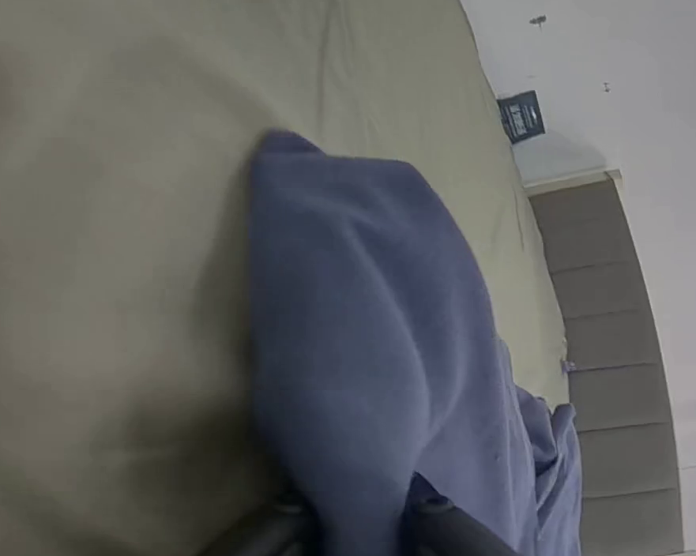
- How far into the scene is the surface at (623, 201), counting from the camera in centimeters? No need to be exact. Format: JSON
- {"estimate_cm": 147}
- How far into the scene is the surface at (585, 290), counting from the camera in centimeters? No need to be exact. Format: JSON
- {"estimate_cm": 113}
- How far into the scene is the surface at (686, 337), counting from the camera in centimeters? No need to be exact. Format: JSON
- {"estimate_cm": 242}
